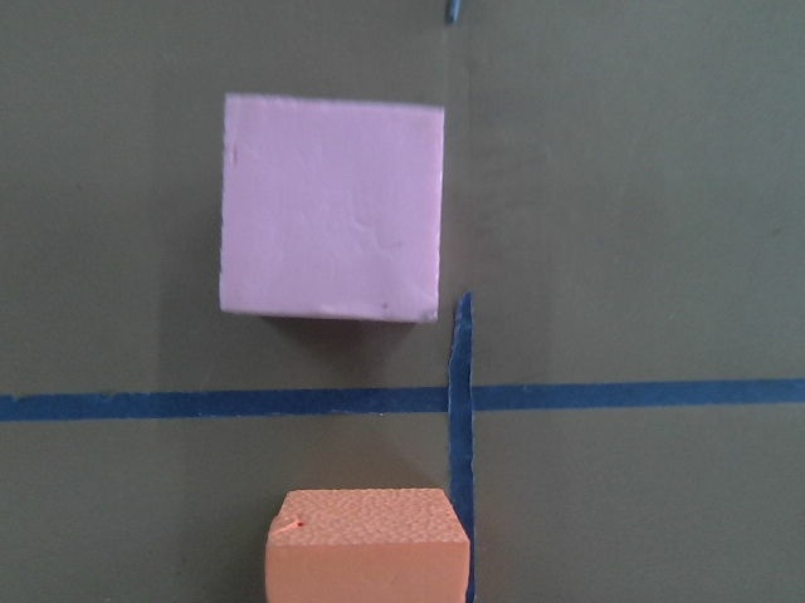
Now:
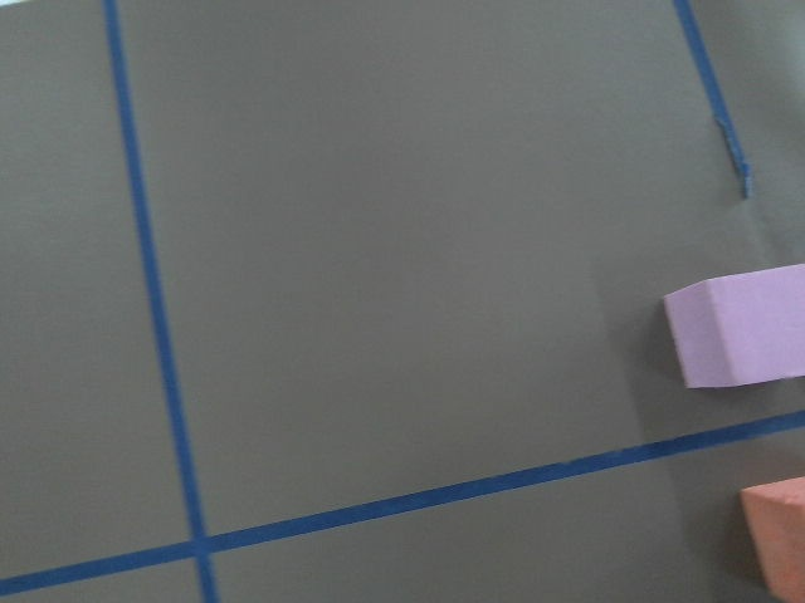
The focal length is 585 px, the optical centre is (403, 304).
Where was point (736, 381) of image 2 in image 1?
[223, 302]
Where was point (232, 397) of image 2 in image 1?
out of view
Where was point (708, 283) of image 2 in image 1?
[231, 104]
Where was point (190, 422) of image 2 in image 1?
out of view
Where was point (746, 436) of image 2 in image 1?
[328, 410]
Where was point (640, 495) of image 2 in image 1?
[125, 469]
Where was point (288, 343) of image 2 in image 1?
out of view
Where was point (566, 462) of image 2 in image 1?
[15, 392]
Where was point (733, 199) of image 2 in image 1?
[432, 21]
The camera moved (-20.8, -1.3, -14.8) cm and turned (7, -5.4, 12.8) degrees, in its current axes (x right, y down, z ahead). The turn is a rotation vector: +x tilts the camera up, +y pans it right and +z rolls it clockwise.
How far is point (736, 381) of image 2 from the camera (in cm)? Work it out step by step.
In image 1: (223, 302)
Lens distortion: small
Corrected for the turn = (223, 302) rotated by (-7, 5.4, -12.8) degrees = (292, 406)
Disparity in x = 292 - 736 = -444 px
Pixels from centre = 292 - 403 = -111 px
Depth = (focal length * move right - pixels from centre * move ahead) / disparity = (585 * (-20.8) - (-111) * (-14.8)) / (-444) = (-12168 - 1642.8) / (-444) = -13810.8 / (-444) = 31.1 cm
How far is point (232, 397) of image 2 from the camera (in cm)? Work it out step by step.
In image 1: out of view, so can't triangulate
Estimated depth: about 37.7 cm
